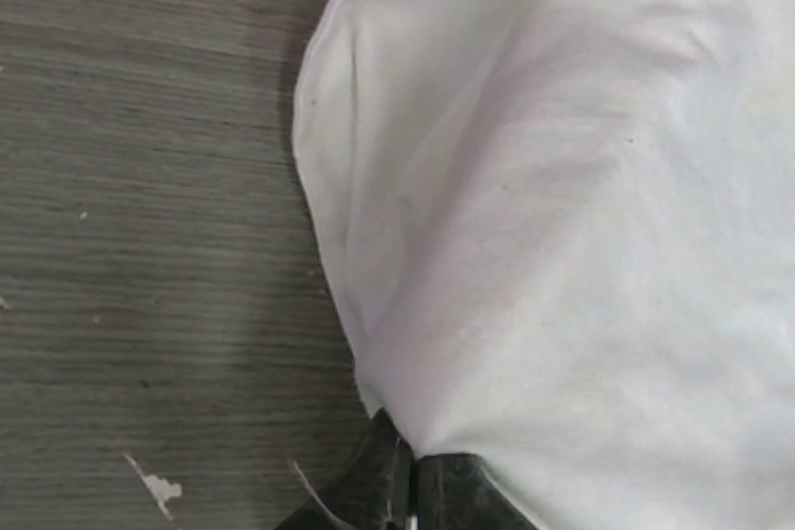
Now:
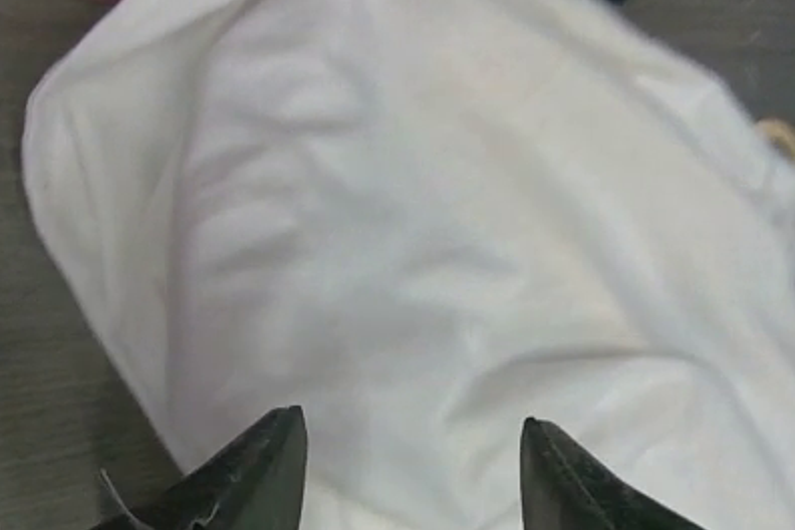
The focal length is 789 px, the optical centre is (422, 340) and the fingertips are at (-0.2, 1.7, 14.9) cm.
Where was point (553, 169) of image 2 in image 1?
out of view
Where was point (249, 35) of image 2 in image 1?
out of view
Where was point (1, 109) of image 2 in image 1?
[270, 17]
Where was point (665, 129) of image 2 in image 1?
out of view
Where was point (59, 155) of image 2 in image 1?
[333, 73]
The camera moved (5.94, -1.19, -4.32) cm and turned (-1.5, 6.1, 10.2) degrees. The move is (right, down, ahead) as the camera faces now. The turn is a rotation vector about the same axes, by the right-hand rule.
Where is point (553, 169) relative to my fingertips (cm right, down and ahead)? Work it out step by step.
In image 1: out of view, so can't triangulate
Depth ≈ 31.8 cm
Right of the camera = (x − centre x) × depth ÷ focal length = (553 − 422) × 31.8 ÷ 789 = 5.3 cm
Down from the camera = (y − centre y) × depth ÷ focal length = (169 − 340) × 31.8 ÷ 789 = -6.9 cm
Offset = (right, down, depth) − fingertips = (5.3, -6.9, 31.8) − (-0.2, 1.7, 14.9) = (5.5, -8.6, 16.9) cm
Between the fingers? no
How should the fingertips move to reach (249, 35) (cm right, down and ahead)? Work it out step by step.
In image 1: out of view, so can't triangulate
Depth ≈ 25.6 cm
Right of the camera = (x − centre x) × depth ÷ focal length = (249 − 422) × 25.6 ÷ 789 = -5.6 cm
Down from the camera = (y − centre y) × depth ÷ focal length = (35 − 340) × 25.6 ÷ 789 = -9.9 cm
Offset = (right, down, depth) − fingertips = (-5.6, -9.9, 25.6) − (-0.2, 1.7, 14.9) = (-5.4, -11.6, 10.7) cm
Between the fingers? no
